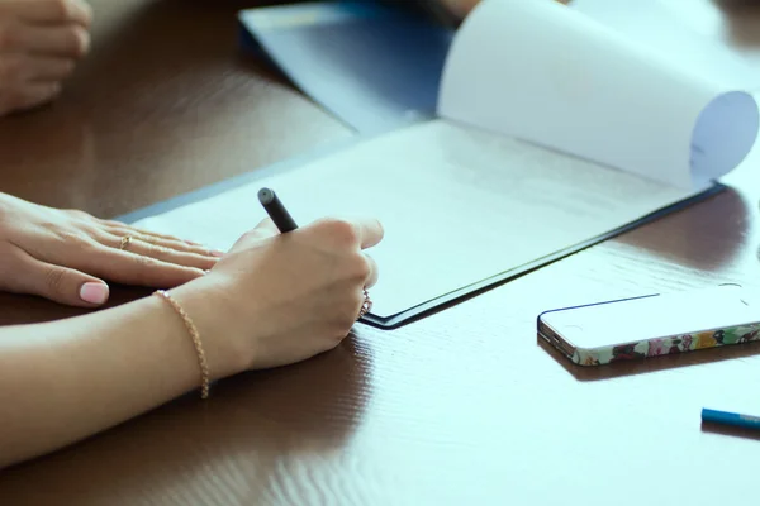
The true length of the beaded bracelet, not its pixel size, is 0.056 m.
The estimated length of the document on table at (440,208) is 0.351 m.
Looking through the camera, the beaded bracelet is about 0.722 m away.
